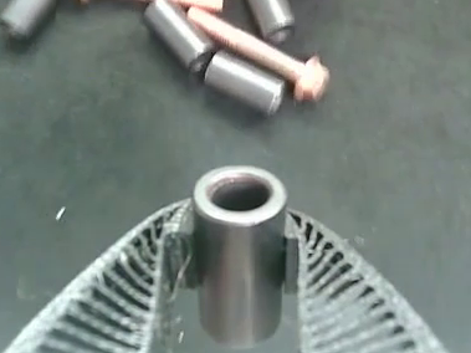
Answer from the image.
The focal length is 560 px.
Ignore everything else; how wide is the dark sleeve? 1.9 cm
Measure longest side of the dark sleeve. 4.0 cm
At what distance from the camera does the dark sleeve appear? 11.2 cm
